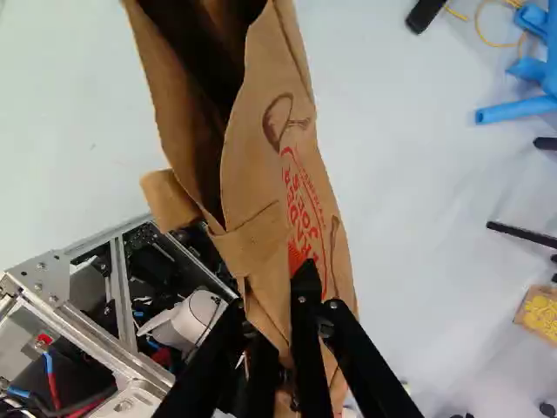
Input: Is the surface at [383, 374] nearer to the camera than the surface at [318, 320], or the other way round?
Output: Closer: the surface at [383, 374]
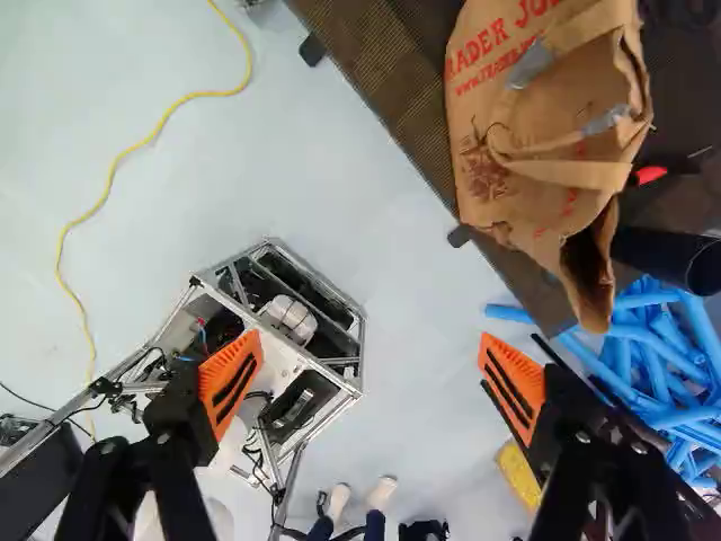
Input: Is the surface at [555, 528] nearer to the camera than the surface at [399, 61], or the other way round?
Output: Closer: the surface at [555, 528]
